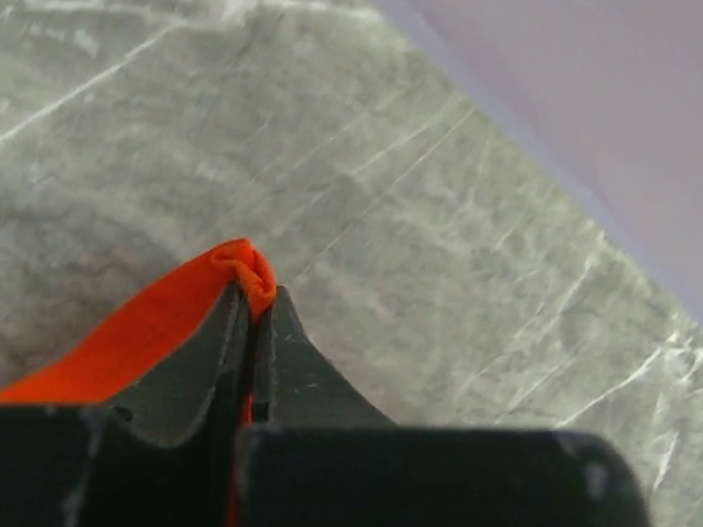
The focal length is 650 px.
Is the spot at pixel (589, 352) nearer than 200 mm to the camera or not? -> No
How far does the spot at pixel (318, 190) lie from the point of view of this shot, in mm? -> 246 mm
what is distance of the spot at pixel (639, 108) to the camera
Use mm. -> 260 mm
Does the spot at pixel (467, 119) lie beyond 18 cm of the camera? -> Yes
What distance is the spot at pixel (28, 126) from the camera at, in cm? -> 19.2 cm
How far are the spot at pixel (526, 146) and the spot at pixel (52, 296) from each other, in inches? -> 8.4 in
